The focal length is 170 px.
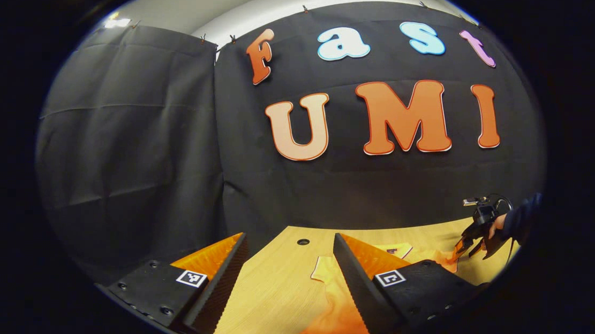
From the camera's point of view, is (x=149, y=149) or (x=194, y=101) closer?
(x=149, y=149)

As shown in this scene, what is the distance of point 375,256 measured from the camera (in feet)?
0.333

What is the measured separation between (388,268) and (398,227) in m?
0.771

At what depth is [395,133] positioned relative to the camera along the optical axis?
589mm

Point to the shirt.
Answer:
[332,308]

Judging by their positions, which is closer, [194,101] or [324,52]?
[324,52]

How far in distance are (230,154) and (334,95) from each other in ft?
2.031

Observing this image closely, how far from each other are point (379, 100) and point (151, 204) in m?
1.069

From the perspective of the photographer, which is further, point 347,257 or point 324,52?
point 324,52

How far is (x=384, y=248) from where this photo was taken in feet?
1.767

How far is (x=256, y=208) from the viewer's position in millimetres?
871

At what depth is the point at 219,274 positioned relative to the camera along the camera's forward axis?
0.077 meters

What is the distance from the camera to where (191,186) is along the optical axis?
0.708 metres

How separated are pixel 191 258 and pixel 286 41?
998mm

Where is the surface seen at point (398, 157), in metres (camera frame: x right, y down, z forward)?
(0.412, -0.039, 0.615)

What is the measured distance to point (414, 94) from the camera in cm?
49.2

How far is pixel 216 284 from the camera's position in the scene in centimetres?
6.5

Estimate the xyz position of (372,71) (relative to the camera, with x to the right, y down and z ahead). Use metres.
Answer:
(0.315, -0.442, 0.553)
